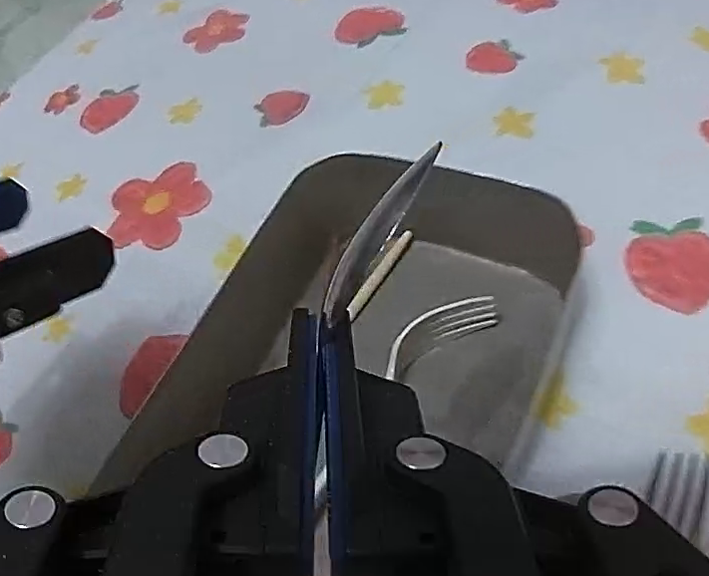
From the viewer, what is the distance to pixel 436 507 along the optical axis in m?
0.079

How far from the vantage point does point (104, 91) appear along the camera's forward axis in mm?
431

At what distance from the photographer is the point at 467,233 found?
0.267m

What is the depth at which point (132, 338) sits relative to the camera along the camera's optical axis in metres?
0.293

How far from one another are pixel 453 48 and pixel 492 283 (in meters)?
0.183

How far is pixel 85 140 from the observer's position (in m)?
0.397

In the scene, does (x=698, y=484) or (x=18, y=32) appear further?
(x=18, y=32)

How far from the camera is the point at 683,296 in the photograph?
24.5 cm

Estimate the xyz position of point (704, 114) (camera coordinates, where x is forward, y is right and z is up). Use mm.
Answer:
(296, 200, 89)

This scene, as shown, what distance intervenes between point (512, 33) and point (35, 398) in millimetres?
359

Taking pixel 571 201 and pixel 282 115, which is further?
pixel 282 115

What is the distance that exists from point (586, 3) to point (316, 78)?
198 millimetres

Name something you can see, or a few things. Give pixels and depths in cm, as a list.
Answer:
- grey metal tray (532, 205): 22.9 cm
- fork (448, 317): 26.4 cm

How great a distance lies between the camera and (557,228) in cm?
22.7

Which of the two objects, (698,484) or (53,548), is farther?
(698,484)

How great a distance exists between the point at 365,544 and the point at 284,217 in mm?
191

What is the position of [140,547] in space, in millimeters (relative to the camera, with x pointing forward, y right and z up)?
(66, -25, -32)

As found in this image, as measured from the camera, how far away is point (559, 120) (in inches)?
12.46
